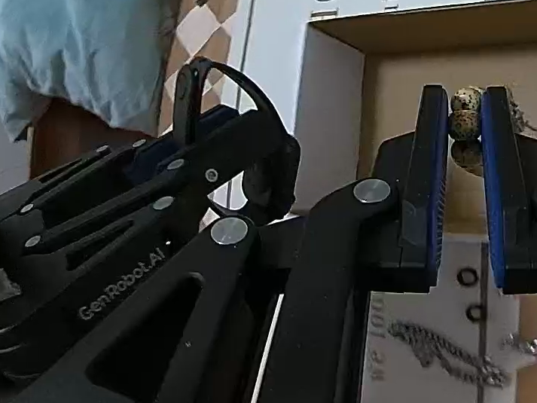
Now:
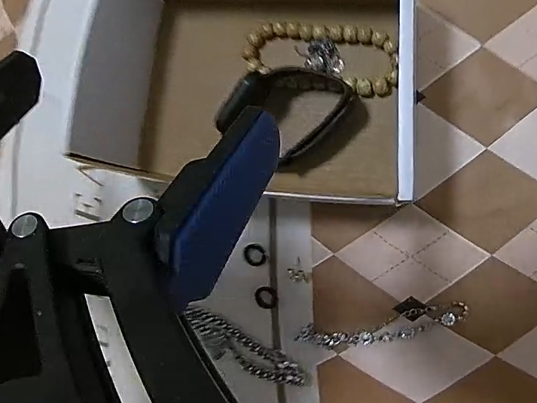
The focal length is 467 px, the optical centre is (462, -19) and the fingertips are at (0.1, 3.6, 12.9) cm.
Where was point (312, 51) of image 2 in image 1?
[514, 105]
